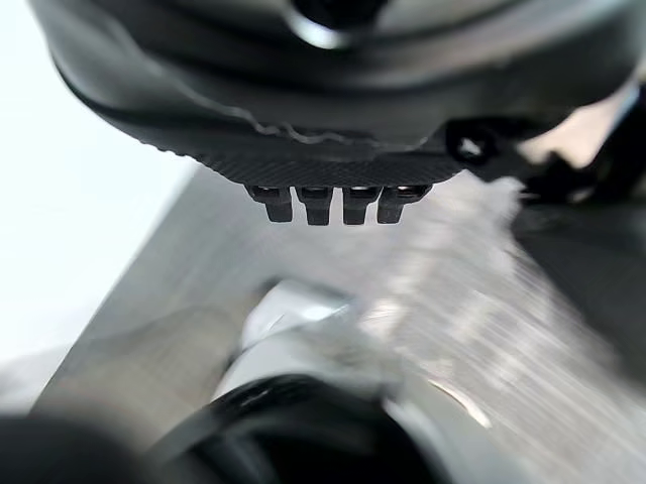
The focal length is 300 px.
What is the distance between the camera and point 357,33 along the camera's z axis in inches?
1.50

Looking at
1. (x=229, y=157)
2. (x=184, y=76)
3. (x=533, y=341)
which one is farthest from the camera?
(x=533, y=341)

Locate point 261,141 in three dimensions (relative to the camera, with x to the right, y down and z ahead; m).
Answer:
(-0.014, -0.021, 0.055)

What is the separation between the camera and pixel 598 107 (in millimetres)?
129

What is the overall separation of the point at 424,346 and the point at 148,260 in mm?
599

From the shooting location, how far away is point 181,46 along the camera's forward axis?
0.128 feet

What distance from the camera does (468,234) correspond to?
611 millimetres

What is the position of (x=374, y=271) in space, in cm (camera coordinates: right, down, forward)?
(8.1, 3.0, 63.2)

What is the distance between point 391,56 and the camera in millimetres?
40

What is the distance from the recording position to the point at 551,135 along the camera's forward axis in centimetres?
13.4

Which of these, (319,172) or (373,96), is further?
(319,172)

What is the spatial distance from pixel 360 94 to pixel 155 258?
697mm

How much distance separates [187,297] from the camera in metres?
0.656

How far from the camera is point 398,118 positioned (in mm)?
49

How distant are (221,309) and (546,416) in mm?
705

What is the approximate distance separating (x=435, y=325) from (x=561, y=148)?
52.5 centimetres

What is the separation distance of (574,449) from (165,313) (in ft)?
2.930

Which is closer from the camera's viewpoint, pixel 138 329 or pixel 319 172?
pixel 319 172

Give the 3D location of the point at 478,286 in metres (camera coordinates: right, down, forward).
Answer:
(0.289, 0.060, 0.612)

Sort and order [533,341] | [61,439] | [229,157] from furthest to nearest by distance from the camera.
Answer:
[533,341] → [61,439] → [229,157]

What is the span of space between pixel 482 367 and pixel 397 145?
67.5 cm

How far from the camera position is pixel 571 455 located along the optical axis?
60.2 cm
